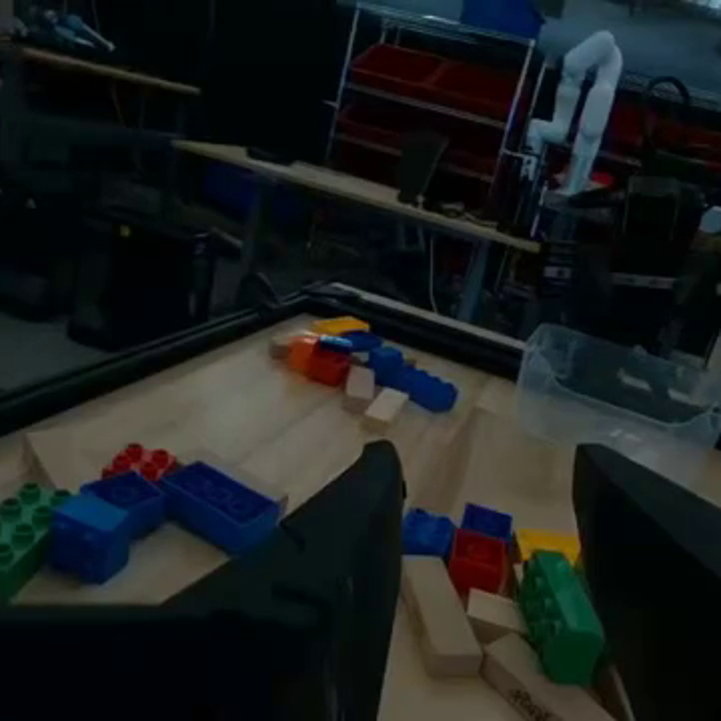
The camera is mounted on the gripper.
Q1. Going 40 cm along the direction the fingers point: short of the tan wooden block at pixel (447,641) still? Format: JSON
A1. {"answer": false}

